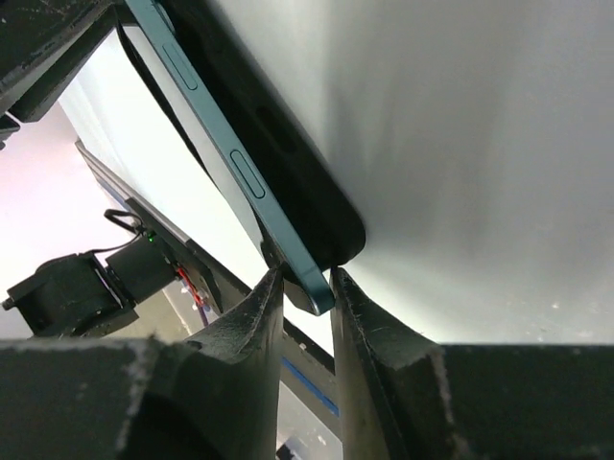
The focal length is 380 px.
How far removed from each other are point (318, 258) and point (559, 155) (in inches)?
3.27

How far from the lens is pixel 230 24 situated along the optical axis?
0.435 feet

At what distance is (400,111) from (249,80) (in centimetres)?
6.3

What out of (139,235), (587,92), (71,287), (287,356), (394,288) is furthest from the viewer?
(139,235)

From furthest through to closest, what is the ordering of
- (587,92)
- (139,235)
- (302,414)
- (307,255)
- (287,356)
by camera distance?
(139,235) > (302,414) > (287,356) > (307,255) > (587,92)

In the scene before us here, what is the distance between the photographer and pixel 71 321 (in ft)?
1.145

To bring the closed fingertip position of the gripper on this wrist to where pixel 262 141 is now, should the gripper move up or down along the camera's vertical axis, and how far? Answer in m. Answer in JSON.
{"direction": "up", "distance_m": 0.049}

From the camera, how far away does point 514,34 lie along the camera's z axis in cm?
6.9

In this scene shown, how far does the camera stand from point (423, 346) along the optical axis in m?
0.073

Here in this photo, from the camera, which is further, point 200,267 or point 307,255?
point 200,267

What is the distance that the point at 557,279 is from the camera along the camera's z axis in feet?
0.297

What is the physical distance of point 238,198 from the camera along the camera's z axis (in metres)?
0.134

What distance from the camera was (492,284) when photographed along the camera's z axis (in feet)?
0.351

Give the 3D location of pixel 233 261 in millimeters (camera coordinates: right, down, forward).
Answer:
(-61, 22, 294)

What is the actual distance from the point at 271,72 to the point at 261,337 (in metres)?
0.093

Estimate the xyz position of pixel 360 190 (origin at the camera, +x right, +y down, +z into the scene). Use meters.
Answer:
(0.017, -0.015, 0.129)

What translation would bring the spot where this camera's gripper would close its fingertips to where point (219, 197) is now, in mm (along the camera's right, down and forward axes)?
(-58, -39, 90)

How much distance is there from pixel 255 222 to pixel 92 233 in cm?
66.3

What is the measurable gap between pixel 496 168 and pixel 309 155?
6.6cm

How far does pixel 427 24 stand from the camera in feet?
0.265

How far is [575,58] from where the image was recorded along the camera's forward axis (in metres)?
0.065

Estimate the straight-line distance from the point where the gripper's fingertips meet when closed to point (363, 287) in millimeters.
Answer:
29

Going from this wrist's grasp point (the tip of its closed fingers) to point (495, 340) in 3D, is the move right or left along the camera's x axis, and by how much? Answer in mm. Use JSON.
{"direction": "right", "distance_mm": 60}

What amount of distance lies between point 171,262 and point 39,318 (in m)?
0.130

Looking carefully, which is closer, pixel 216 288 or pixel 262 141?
pixel 262 141

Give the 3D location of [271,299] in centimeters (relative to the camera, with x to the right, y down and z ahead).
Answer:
(-1.1, 1.9, 10.8)

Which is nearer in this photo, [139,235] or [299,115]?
[299,115]
